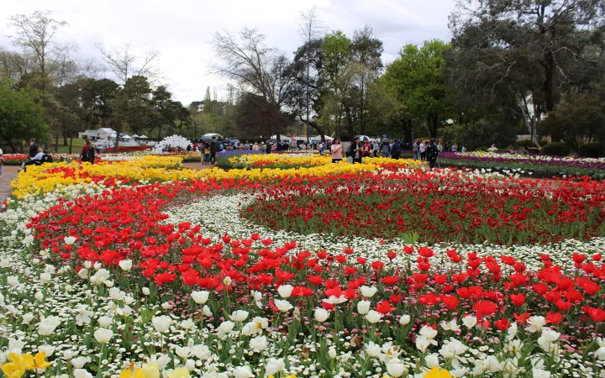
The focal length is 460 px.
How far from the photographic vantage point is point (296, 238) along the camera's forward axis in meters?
6.32

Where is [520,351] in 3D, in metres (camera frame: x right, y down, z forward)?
(1.21, 0.90, 2.54)

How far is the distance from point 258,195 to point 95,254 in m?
5.56

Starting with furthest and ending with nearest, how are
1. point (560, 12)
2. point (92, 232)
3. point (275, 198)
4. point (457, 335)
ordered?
point (560, 12) > point (275, 198) > point (92, 232) > point (457, 335)

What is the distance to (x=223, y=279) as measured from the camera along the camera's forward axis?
10.7 feet

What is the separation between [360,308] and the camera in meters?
2.51

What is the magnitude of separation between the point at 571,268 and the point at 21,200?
968 centimetres

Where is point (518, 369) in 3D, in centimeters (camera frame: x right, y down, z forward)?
(104, 86, 220)

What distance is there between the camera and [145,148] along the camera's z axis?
51.0 m

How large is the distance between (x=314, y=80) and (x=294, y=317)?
155 feet

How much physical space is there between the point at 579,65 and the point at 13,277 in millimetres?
30671

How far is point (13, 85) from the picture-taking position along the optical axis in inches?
1574

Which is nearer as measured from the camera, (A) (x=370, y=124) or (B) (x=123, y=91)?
(B) (x=123, y=91)

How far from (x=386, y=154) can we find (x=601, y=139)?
12150 mm

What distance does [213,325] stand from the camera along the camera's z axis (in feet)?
10.9

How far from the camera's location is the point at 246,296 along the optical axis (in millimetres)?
3383

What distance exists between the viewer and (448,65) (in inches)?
1554

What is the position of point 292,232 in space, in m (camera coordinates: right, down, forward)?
(-0.14, 0.63, 6.70)

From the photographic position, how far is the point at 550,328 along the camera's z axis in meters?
2.80

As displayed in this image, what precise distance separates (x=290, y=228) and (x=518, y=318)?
465cm

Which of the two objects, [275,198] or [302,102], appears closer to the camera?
[275,198]

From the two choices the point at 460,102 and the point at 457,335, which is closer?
the point at 457,335

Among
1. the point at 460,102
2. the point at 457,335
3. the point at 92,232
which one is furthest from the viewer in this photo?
the point at 460,102
